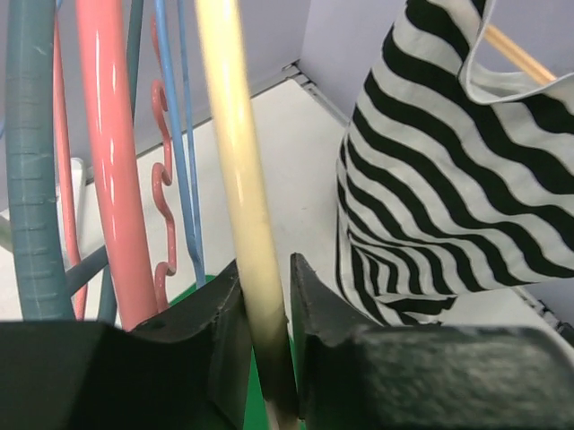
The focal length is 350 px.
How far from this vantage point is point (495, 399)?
3.0 cm

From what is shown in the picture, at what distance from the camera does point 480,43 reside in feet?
0.852

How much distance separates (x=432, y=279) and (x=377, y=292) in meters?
0.107

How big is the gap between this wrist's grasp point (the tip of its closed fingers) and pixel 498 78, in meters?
0.221

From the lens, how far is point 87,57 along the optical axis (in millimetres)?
91

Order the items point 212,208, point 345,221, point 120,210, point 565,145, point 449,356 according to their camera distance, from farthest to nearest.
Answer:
point 212,208, point 345,221, point 565,145, point 120,210, point 449,356

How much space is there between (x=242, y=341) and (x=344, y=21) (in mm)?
642

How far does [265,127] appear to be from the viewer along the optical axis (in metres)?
0.655

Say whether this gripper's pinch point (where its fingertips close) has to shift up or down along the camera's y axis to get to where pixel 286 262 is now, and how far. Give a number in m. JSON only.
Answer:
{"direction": "down", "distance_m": 0.049}

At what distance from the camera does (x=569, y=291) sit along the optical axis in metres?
0.556

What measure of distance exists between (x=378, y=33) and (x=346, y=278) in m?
0.396

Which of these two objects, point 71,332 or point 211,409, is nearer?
point 71,332

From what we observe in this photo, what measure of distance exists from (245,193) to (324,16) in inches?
25.67

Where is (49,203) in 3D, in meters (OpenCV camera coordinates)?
(-0.058, -0.004, 0.086)

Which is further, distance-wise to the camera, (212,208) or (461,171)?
(212,208)

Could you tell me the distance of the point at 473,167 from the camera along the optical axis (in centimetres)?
30.3

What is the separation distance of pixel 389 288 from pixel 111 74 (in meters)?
0.444

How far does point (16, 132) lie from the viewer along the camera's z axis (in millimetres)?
83

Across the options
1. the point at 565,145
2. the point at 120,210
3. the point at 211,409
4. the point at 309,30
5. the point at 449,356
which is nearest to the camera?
the point at 449,356

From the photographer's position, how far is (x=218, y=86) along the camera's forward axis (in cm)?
9.6

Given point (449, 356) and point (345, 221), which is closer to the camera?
point (449, 356)

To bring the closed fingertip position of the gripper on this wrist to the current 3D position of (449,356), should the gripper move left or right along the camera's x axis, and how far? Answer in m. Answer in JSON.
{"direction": "right", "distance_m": 0.020}

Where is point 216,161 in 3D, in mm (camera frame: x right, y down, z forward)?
(-118, -99, 609)

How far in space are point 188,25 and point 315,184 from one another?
0.311 metres

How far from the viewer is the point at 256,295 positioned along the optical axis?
0.101 metres

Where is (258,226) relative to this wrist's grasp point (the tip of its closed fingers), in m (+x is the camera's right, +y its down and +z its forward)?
(-0.002, -0.015, -0.049)

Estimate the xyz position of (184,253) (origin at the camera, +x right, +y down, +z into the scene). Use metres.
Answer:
(-0.153, 0.052, 0.534)
